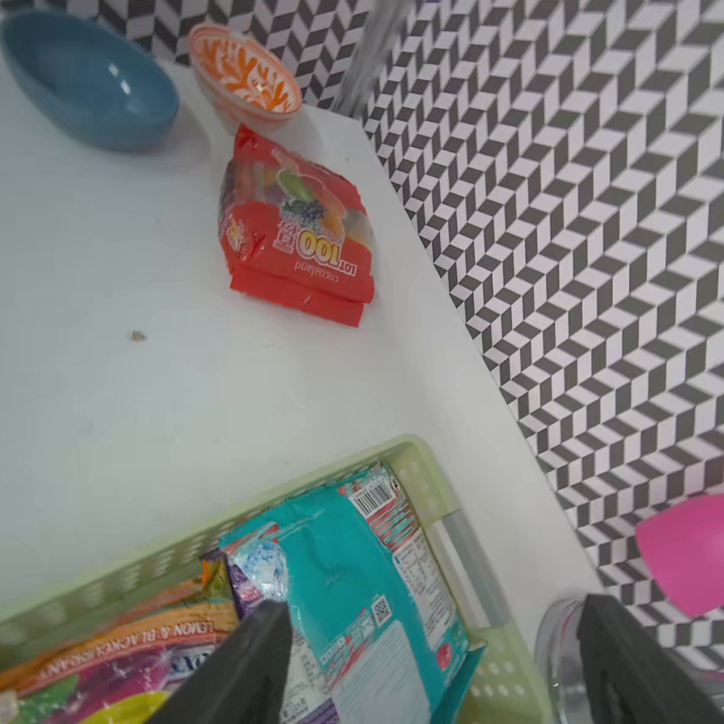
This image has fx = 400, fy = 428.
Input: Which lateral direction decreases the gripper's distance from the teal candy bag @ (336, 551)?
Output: left
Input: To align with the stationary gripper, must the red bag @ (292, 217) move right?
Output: yes
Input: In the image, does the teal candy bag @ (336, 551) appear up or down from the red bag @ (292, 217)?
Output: down
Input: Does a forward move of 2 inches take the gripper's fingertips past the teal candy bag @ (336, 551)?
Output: no
